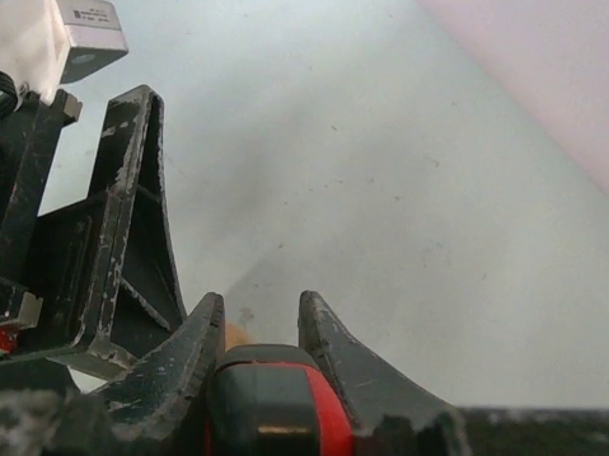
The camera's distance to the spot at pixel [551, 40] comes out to 59.7 cm.
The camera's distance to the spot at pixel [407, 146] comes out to 52.9 cm.
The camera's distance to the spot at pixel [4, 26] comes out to 21.4 cm.
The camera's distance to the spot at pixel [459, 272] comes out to 48.7 cm.
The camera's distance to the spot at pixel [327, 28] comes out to 55.2 cm.
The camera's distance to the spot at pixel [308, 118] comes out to 48.5 cm.
